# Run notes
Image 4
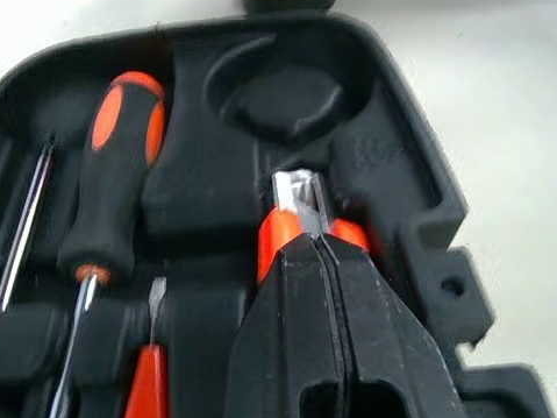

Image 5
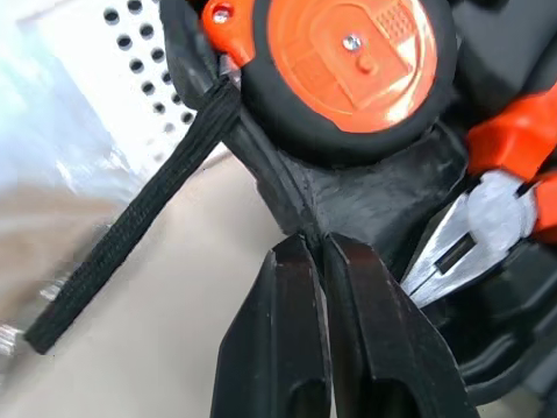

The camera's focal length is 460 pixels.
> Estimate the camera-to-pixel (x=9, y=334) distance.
8.5 inches
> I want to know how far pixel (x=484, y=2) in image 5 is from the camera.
5.0 inches
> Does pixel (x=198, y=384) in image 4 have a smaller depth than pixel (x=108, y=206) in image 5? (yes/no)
Yes
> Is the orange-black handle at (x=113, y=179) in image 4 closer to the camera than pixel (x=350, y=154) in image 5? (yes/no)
No
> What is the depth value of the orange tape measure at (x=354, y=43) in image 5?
4.1 inches
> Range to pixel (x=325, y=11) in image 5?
4.1 inches
